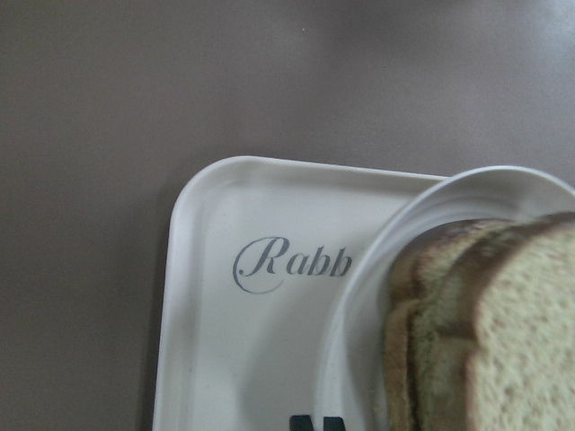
Prompt: how far is it the spot at <351, 224> to the spot at <214, 348>
I need it in m.
Response: About 0.095 m.

Prompt: how far is it the spot at <78, 54> to the spot at <86, 30>
I need it in m.
Response: About 0.013 m.

Prompt: how far is it the spot at <68, 256> to the spot at <195, 30>
I need it in m.
Response: About 0.131 m.

